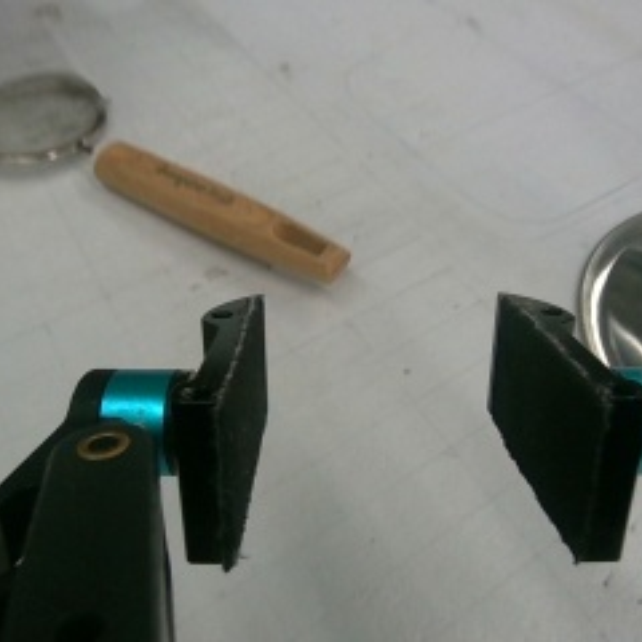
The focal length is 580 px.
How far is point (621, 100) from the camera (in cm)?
29.5
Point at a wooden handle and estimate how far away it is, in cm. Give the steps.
Pixel: (193, 199)
Endpoints: (210, 235), (231, 191)
Span in the image = sqrt((231 - 210)^2 + (235 - 191)^2) = 49 px
Actual span: about 1.9 cm
Depth = focal length * actual span / span in the image = 580 * 1.9 / 49 = 22.5 cm
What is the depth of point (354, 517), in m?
0.17
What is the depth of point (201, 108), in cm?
29.1
